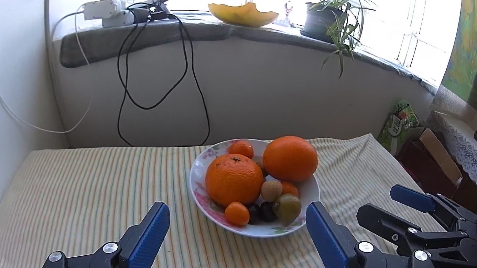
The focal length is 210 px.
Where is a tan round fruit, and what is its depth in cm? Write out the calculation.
Pixel: (271, 190)
Edges: (260, 191), (282, 191)
Size in pixels = 282 − 260 = 22 px
Physical size ≈ 2.6 cm
Distance from the camera = focal length × physical size / size in pixels = 210 × 2.6 / 22 = 24.8 cm
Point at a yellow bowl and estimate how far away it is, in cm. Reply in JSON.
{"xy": [242, 14], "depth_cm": 41.4}
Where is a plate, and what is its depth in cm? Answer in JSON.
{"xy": [197, 174], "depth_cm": 27.7}
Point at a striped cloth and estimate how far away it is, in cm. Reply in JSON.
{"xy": [87, 194], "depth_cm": 24.4}
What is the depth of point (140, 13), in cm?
41.1
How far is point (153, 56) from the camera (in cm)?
41.6
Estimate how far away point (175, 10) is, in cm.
95.9
